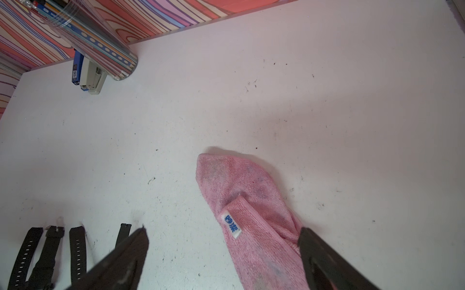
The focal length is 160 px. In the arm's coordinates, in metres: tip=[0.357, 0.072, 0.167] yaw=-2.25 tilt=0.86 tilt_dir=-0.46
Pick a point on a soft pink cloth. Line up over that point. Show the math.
Soft pink cloth: at (251, 200)
Going straight down, the gripper lands at: (250, 223)
Error right in the image ≈ 0.001 m
Error up in the image ≈ 0.029 m
Image right, in the arm's axes = (cos(yaw), sin(yaw)) = (cos(-2.25), sin(-2.25)) = (-0.628, -0.778)
Image up, in the arm's axes = (-sin(yaw), cos(yaw)) = (0.778, -0.628)
Move = error right × image right + error up × image up = 0.001 × (-0.628, -0.778) + 0.029 × (0.778, -0.628) = (0.022, -0.019) m
Target = tip + move = (0.357, 0.072) + (0.022, -0.019) = (0.379, 0.053) m
Length of the move = √(0.022² + (-0.019)²) = 0.029 m
Already lined up (within 0.02 m)? 0.029 ≥ 0.02, so no
